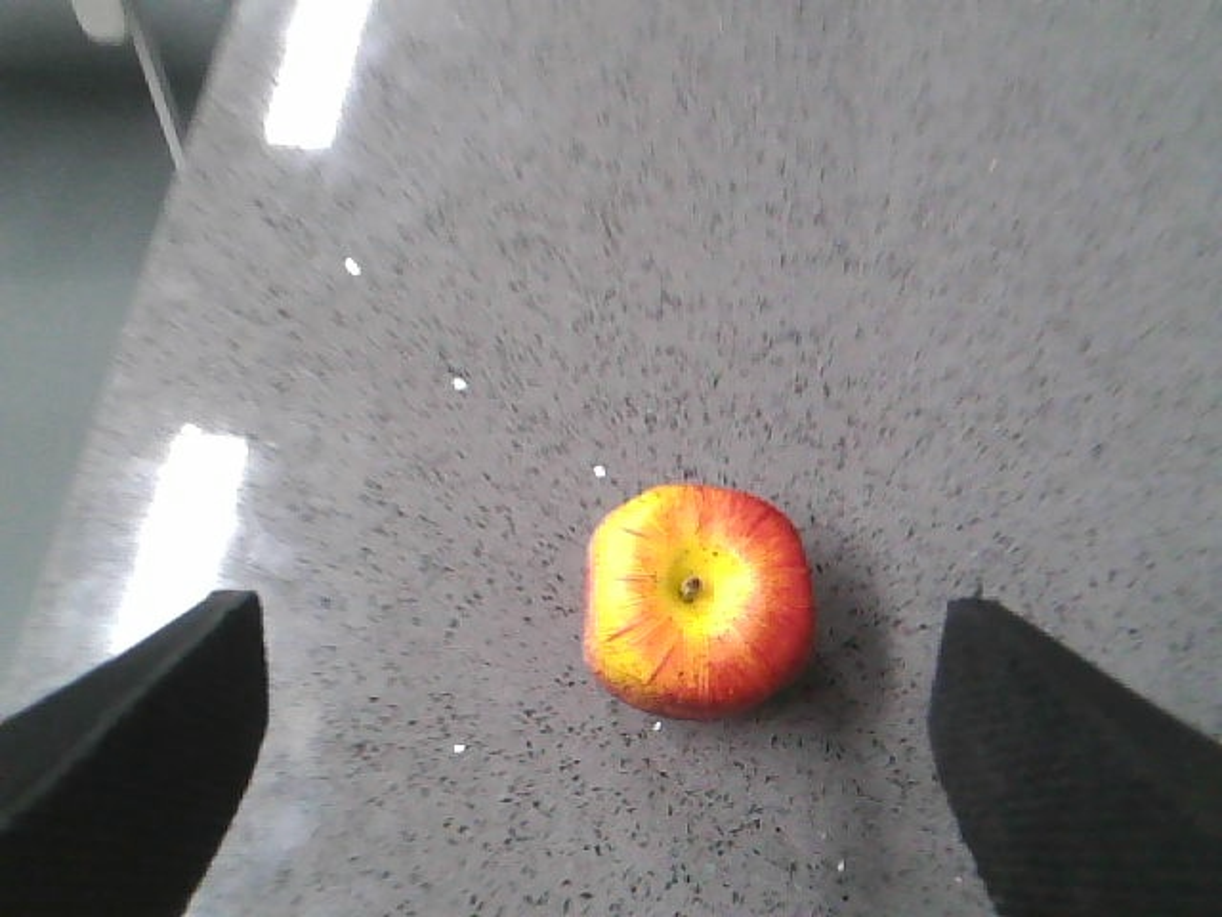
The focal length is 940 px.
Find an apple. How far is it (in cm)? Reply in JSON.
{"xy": [697, 577], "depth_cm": 26.7}
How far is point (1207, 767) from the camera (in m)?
0.077
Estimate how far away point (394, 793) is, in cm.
30.4
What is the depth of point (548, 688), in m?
0.316
